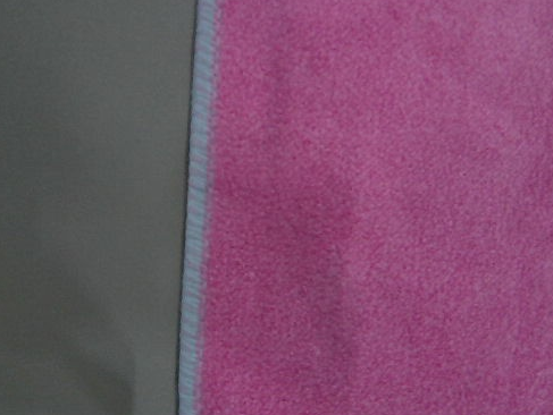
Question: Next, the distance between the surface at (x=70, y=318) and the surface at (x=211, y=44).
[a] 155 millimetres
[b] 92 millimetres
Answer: [b]

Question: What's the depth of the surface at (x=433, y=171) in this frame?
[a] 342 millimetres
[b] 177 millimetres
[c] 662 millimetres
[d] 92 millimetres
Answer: [b]

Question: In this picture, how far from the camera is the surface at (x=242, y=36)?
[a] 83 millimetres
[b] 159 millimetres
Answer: [b]

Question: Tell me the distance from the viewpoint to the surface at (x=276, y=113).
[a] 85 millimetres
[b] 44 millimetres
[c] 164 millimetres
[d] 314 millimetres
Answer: [c]

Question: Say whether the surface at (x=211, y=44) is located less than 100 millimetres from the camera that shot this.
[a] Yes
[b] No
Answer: [b]

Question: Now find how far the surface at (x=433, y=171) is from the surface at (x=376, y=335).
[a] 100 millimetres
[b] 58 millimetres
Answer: [b]

